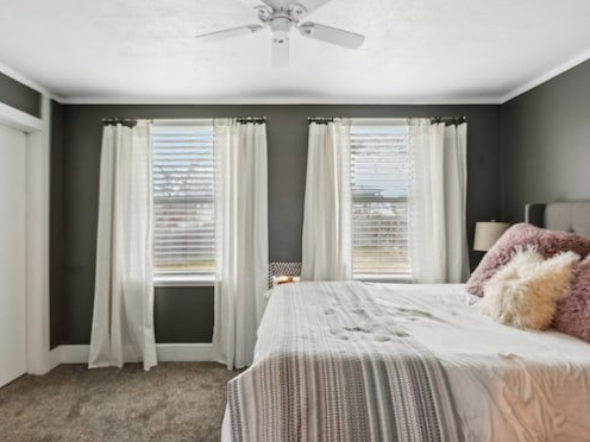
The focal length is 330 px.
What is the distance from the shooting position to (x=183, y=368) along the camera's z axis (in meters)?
2.98

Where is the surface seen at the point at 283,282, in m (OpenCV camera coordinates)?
(-0.11, 0.54, 2.96)

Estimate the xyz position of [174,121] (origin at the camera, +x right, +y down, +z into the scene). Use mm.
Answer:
(-1158, -951, 3153)

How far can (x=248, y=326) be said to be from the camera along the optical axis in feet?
10.1

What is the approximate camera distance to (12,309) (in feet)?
9.02

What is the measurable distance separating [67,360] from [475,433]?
11.3 ft

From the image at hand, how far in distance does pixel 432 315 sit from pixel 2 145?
3371mm

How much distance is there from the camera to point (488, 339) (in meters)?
1.41

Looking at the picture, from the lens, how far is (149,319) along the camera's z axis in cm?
302

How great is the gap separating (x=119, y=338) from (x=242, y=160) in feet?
6.40

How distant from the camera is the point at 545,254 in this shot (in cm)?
185

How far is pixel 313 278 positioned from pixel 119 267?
1.77 m

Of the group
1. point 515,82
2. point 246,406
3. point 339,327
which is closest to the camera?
point 246,406

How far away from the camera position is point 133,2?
1.70m

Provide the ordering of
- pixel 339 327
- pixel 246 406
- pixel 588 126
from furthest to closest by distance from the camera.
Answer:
pixel 588 126 > pixel 339 327 > pixel 246 406

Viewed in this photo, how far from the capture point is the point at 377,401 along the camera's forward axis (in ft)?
3.61

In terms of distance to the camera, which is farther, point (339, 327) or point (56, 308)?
point (56, 308)

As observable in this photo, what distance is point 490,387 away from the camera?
1.12 m

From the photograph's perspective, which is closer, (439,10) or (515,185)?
(439,10)

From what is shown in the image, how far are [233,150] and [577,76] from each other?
2708 millimetres

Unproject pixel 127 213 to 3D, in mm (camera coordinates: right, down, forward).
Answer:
(-1548, -74, 3052)

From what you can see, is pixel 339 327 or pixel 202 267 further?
pixel 202 267

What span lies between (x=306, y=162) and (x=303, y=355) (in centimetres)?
229
